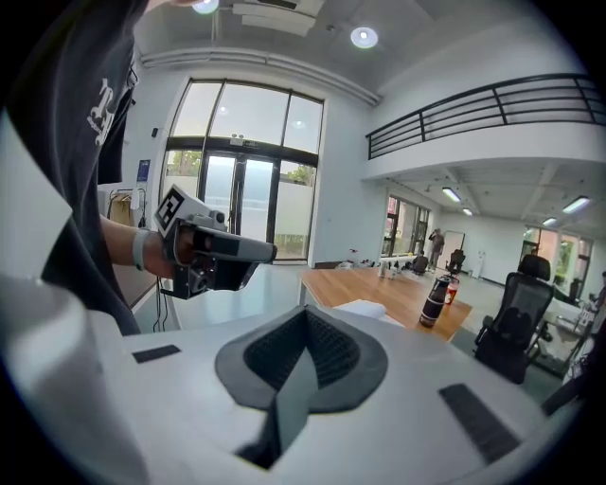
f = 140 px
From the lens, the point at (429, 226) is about 535 centimeters away.
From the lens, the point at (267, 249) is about 17 centimeters away.
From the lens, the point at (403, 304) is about 73 centimeters away.
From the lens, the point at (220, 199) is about 279 centimeters away.
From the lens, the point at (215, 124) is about 240 centimeters away.
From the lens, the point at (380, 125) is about 302 centimeters away.
